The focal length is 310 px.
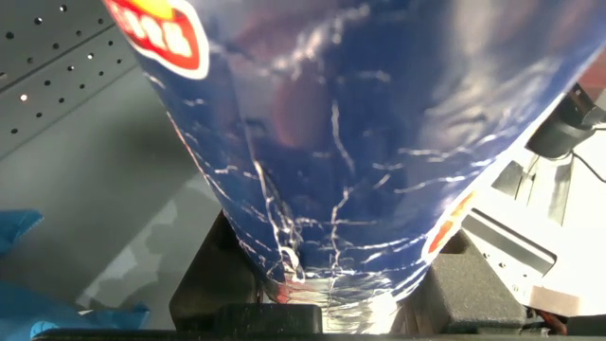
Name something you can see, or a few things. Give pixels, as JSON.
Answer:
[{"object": "can", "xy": [360, 142]}]

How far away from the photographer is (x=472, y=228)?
13.75 inches

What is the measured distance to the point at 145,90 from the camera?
1.070 ft

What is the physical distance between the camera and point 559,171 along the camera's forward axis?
0.383 m
